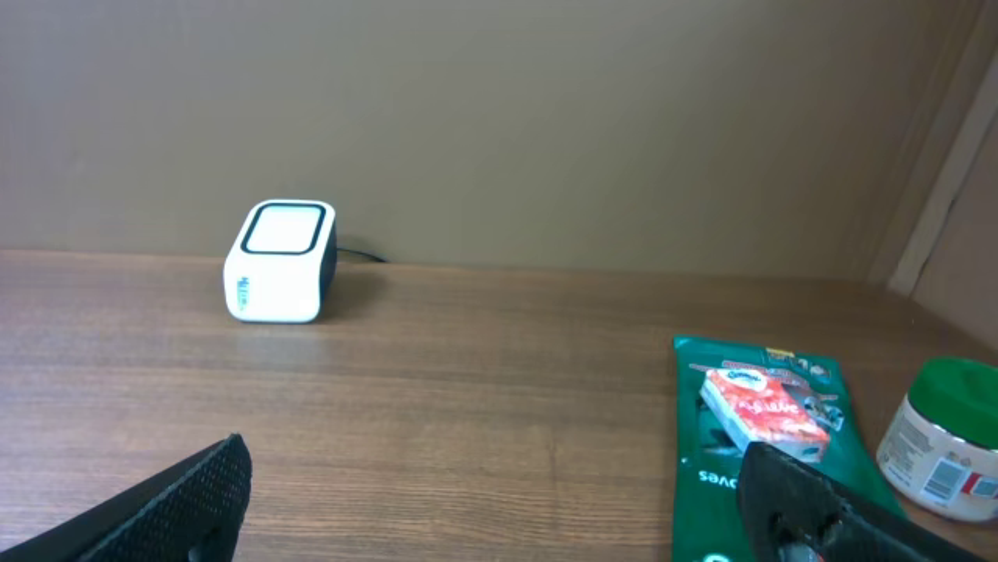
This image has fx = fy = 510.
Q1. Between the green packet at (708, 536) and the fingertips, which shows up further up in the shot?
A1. the fingertips

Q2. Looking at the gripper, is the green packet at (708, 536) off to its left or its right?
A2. right

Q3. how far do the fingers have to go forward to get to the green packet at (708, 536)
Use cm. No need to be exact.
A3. 13 cm

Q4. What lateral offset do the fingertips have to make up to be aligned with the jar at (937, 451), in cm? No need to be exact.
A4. right: 28 cm

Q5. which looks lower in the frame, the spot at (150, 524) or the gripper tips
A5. the spot at (150, 524)

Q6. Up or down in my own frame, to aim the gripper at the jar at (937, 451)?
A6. down

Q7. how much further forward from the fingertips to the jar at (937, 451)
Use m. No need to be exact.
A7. 0.17 m

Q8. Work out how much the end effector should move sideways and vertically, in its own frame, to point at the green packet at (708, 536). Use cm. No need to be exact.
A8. right: 12 cm, then down: 18 cm

